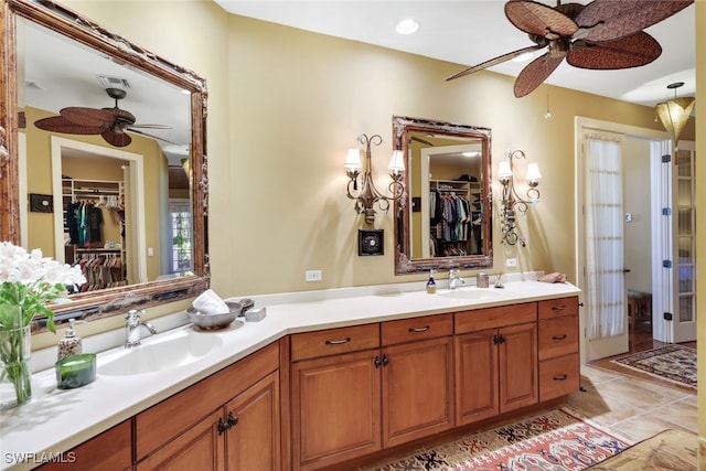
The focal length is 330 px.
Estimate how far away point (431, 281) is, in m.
2.64
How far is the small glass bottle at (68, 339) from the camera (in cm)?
121.7
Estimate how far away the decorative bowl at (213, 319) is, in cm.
172.7
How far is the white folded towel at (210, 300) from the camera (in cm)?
175.3
